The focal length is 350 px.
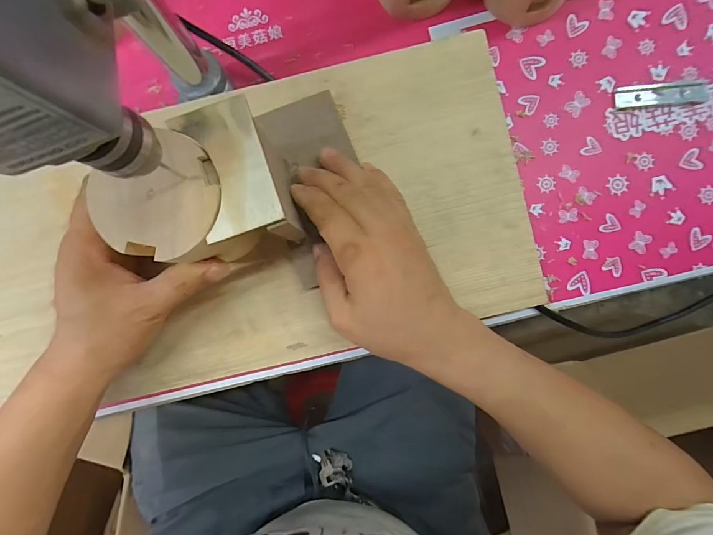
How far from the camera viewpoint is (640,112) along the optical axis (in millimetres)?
314

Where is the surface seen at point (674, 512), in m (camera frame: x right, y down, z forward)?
(0.218, 0.168, 0.239)

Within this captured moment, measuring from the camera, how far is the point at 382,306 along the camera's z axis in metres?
0.23

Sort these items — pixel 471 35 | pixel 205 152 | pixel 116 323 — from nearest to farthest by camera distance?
pixel 205 152 → pixel 116 323 → pixel 471 35

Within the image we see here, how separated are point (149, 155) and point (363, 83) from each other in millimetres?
210

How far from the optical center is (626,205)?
0.32m

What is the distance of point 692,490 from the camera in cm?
24.3

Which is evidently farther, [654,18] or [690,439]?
[690,439]

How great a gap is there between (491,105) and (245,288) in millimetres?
263

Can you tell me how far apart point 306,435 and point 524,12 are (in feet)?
1.68

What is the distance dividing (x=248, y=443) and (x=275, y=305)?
0.873 ft

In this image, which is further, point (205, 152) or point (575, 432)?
point (575, 432)

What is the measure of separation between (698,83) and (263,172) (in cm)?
38.4

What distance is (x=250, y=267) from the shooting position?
309mm

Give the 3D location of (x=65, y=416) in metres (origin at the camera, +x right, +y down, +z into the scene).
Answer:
(-0.200, 0.102, 0.243)

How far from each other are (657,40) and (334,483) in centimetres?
58.0

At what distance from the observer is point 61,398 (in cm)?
24.2

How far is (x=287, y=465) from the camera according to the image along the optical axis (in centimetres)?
46.4

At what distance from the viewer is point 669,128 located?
0.31 metres

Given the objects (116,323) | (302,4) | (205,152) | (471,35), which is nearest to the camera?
(205,152)

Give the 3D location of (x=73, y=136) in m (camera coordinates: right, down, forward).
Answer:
(-0.086, -0.040, 0.109)

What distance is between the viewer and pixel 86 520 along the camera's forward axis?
754mm

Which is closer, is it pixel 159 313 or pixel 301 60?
pixel 159 313
